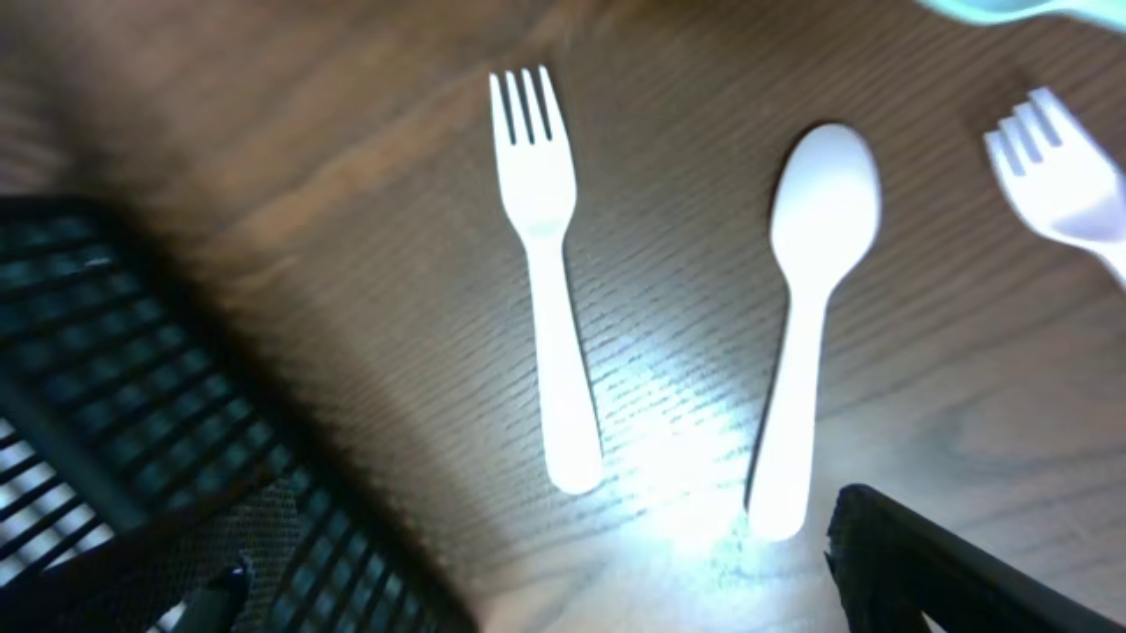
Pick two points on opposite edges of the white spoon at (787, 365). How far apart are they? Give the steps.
True span ≈ 15.4 cm
Edges: (749, 520), (847, 127)
Span in the image = √((847 − 749)² + (520 − 127)²) = 405 px
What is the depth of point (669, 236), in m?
0.202
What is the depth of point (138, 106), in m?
0.209
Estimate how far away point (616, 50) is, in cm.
18.4
